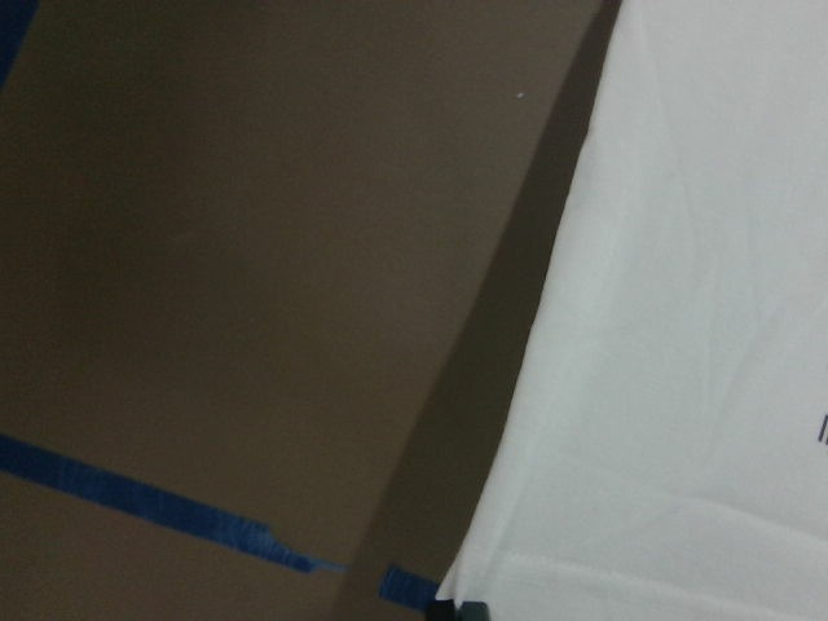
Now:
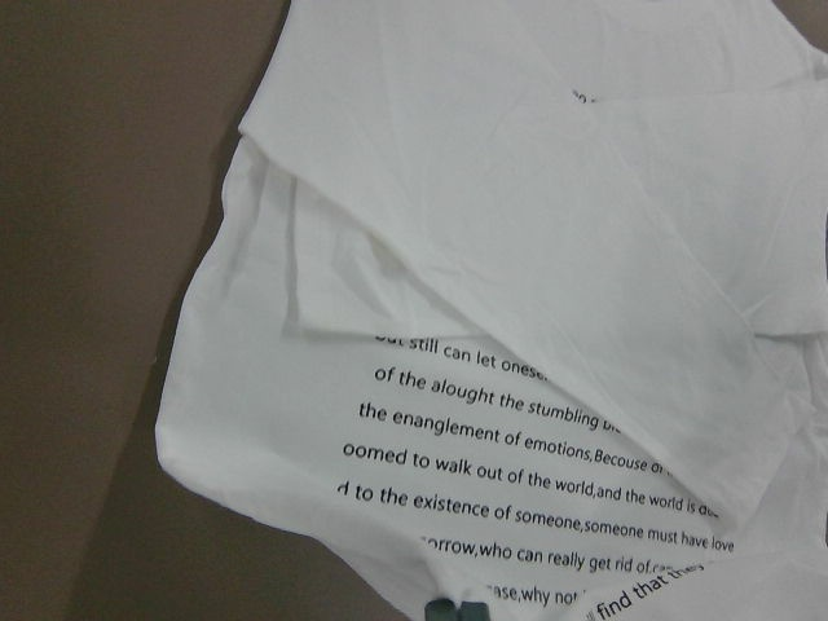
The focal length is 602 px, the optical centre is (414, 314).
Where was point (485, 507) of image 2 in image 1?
out of view
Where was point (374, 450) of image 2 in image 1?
out of view
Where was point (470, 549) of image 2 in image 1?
out of view
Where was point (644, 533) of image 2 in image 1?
out of view
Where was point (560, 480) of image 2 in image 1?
out of view
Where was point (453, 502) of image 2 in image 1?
out of view
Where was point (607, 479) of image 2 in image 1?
out of view
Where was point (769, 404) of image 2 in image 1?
out of view
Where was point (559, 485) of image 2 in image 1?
out of view
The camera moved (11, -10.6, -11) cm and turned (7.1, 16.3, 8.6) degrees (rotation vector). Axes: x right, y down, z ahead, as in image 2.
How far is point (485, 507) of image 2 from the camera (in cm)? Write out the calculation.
In image 1: out of view, so can't triangulate
Estimated depth ≈ 32.2 cm
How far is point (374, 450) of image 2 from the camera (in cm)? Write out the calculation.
In image 1: out of view, so can't triangulate
Estimated depth ≈ 31.1 cm
